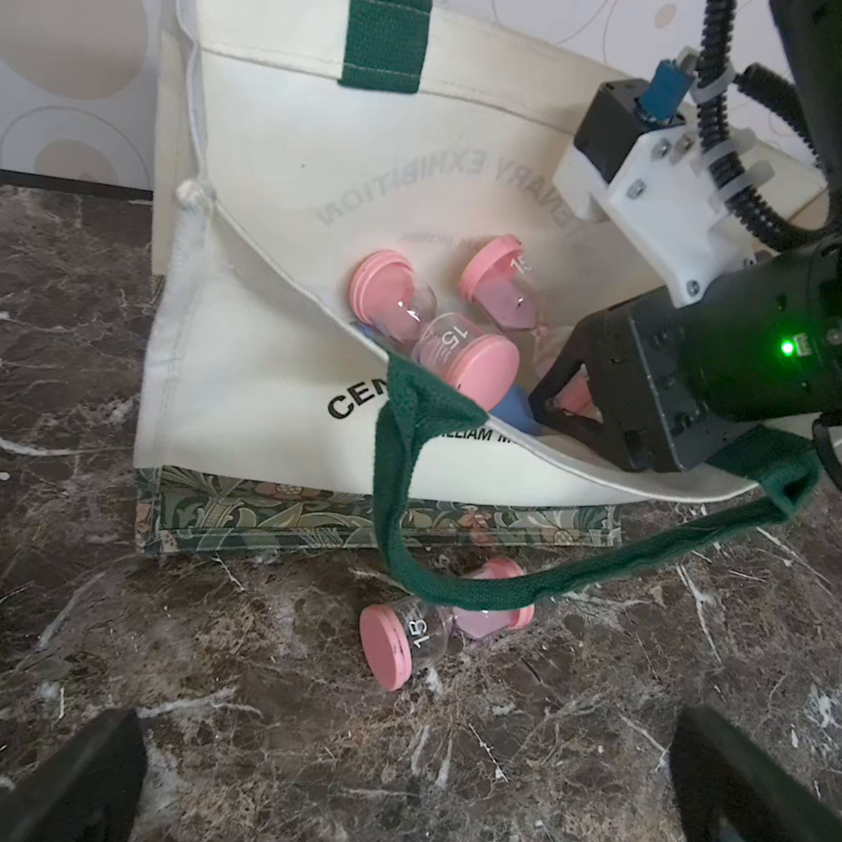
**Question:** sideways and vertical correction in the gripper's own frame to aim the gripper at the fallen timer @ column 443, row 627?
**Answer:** 2.2 cm right; 14.9 cm down.

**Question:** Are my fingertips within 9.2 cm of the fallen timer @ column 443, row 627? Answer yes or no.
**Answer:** No.

